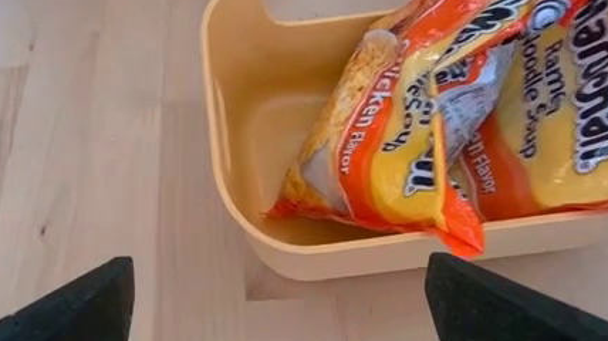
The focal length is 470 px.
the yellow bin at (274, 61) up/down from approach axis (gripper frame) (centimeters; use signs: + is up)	4
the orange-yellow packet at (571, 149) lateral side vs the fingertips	right
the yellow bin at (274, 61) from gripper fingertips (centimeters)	18
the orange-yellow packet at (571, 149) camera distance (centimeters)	16
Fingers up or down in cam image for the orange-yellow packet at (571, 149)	up
